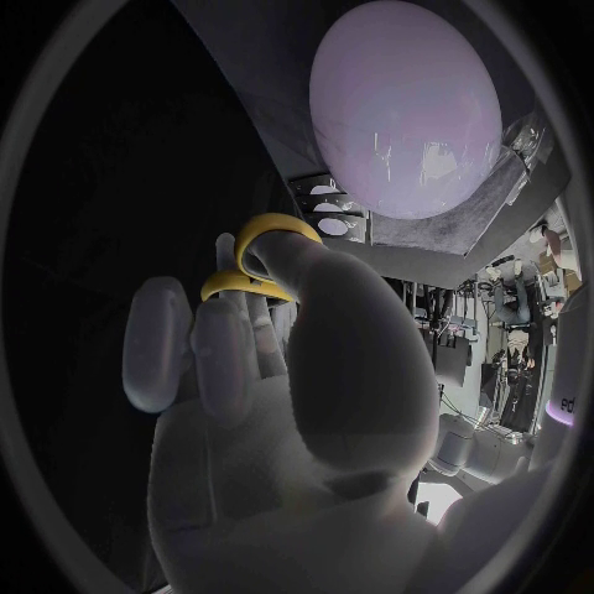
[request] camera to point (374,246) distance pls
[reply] 46.4 cm
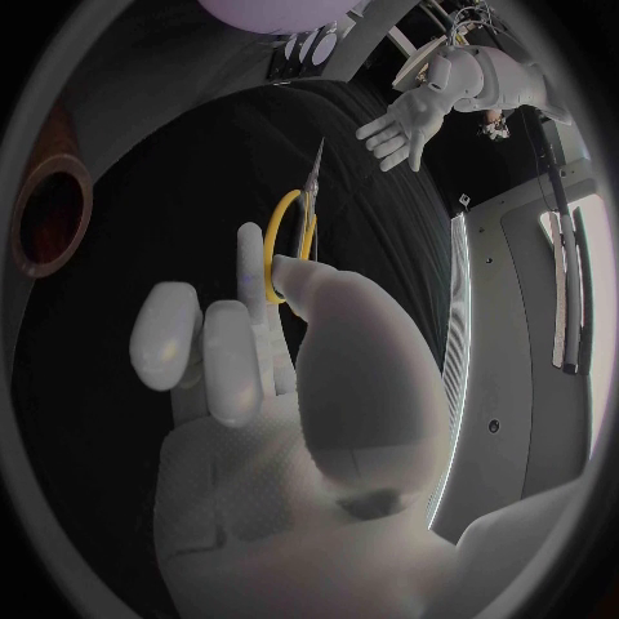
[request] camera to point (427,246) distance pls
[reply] 122.2 cm
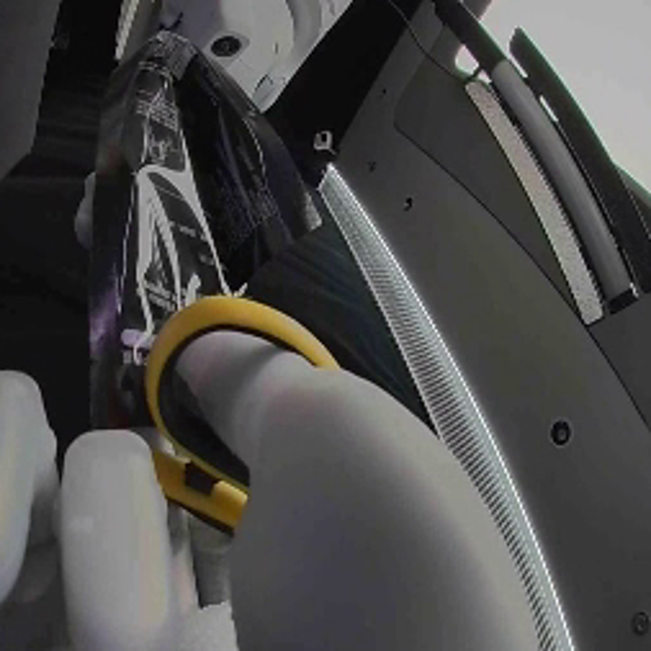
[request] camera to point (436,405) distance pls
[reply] 157.7 cm
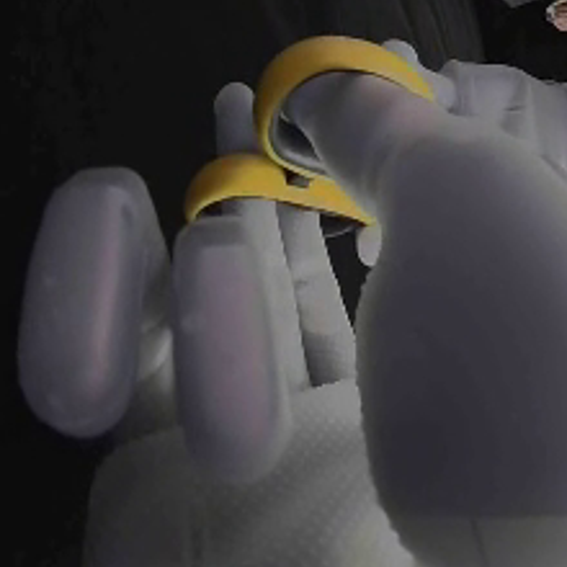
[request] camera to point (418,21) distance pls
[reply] 116.7 cm
